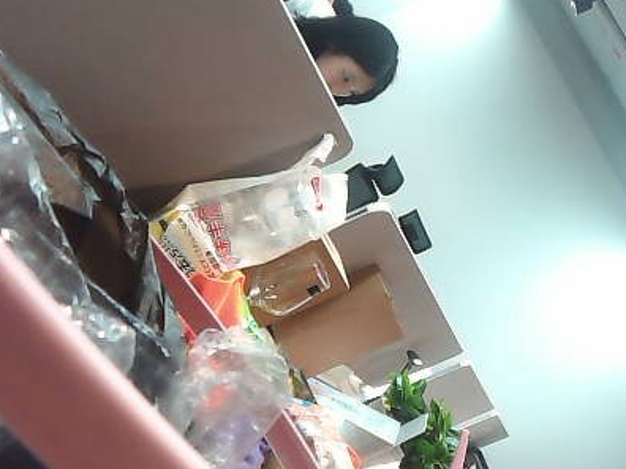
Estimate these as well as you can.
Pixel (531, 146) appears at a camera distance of 521 centimeters.
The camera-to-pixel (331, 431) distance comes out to 105 centimeters.
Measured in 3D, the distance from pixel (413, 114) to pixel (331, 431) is 462 centimeters.
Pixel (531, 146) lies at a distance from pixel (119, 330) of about 535 centimeters.
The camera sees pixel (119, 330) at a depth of 16 centimeters.
